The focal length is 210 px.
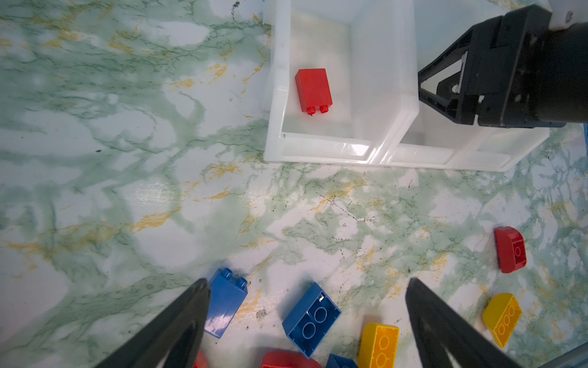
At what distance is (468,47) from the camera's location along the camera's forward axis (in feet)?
0.524

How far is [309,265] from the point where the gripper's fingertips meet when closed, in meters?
0.134

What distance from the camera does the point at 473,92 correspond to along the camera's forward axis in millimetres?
151

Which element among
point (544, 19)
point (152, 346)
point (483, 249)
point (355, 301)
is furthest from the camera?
point (483, 249)

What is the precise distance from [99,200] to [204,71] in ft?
0.442

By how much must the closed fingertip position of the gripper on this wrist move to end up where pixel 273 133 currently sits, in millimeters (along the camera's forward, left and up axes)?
(73, 26, 79)

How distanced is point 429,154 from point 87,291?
338mm

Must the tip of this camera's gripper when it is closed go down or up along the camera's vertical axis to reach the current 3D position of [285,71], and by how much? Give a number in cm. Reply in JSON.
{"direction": "up", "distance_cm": 11.6}

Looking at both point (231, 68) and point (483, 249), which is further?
point (483, 249)

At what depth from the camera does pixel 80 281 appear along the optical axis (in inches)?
6.14

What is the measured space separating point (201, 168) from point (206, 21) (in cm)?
13.7

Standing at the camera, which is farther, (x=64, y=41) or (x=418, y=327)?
(x=64, y=41)

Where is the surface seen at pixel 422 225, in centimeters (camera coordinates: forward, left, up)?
(28.1, -15.8, -7.0)

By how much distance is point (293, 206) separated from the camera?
0.220 m

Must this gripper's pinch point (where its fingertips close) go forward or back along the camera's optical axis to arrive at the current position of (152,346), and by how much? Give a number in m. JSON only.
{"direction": "back", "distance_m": 0.033}

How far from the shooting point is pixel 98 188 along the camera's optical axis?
6.46 inches

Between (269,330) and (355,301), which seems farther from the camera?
(355,301)

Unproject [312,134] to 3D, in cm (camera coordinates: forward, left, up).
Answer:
(23.2, -0.7, 3.9)

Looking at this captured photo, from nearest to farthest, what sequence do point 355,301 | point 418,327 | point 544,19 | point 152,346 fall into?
point 152,346, point 418,327, point 544,19, point 355,301

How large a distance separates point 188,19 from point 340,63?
16.6 cm

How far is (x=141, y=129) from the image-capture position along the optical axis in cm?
17.7

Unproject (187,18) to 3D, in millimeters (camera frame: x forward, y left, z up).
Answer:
(197, 115, 137)

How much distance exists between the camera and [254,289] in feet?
0.654

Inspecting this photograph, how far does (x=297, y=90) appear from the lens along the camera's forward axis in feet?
0.750

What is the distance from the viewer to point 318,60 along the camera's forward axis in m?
0.242

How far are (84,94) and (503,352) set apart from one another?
11.05 inches

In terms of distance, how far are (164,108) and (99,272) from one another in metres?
0.133
